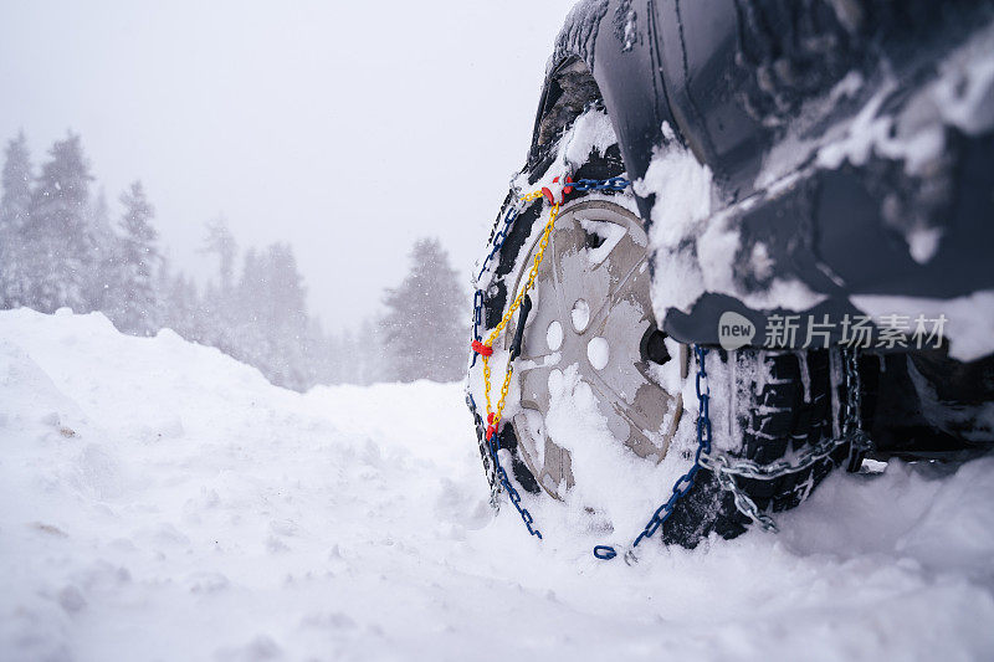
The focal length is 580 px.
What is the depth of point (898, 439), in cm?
85.2
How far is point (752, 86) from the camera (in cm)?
51.7
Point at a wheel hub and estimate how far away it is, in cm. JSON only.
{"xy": [593, 339], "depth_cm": 93.8}
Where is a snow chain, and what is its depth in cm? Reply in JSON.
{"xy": [705, 437], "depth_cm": 73.3}
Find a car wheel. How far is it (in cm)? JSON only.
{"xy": [641, 362], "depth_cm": 86.0}
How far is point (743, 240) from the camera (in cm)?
53.6
